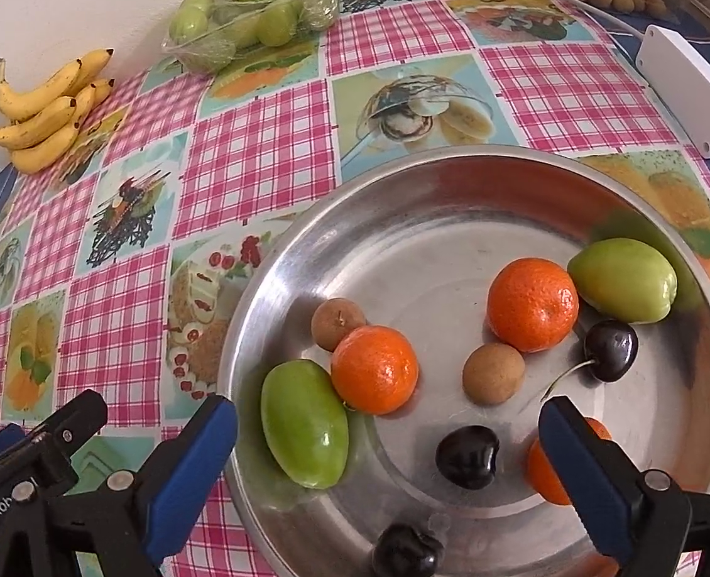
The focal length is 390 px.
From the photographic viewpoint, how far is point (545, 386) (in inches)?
6.10

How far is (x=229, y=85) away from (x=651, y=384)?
0.385m

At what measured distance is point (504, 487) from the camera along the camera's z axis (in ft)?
0.466

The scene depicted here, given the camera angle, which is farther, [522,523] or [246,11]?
[246,11]

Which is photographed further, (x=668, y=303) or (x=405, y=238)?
(x=405, y=238)

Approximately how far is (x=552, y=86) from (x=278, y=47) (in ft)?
0.832

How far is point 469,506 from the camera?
0.468ft

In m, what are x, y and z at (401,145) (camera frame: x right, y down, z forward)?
(0.028, -0.090, 0.229)

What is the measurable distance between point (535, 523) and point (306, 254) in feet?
0.538

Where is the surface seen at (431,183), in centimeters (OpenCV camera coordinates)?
(3.8, -5.3, 18.5)

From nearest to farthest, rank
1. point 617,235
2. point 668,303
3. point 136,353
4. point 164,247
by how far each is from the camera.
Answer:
point 668,303 → point 617,235 → point 136,353 → point 164,247

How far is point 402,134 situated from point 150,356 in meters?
0.212

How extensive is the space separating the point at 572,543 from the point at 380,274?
0.529 feet

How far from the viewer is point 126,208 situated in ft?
0.917

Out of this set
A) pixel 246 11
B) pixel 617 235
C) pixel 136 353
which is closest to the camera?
pixel 617 235

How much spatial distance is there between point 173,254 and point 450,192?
0.592 ft

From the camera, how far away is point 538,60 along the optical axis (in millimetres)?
237

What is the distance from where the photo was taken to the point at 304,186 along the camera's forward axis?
23.4 centimetres

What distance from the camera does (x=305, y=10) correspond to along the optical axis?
0.284 meters

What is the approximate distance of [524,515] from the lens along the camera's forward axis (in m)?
0.134

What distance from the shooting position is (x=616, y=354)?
13.3cm

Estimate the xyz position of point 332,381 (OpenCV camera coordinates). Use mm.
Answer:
(-10, 39, 159)
